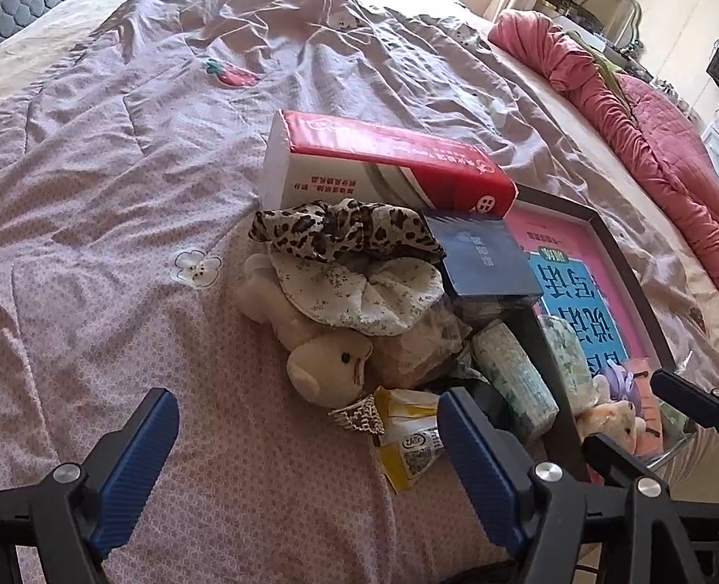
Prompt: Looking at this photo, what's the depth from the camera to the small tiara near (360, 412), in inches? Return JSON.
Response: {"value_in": 7.2}

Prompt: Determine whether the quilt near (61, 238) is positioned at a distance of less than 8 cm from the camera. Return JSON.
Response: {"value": false}

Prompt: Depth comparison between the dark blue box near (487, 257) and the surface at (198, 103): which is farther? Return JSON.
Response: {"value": "surface at (198, 103)"}

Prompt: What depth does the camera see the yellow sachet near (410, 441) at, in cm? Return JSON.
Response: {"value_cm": 19.9}

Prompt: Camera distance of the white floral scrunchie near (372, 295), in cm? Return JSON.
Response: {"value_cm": 18.7}

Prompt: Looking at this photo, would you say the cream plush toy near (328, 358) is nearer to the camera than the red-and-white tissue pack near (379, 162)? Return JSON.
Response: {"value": true}

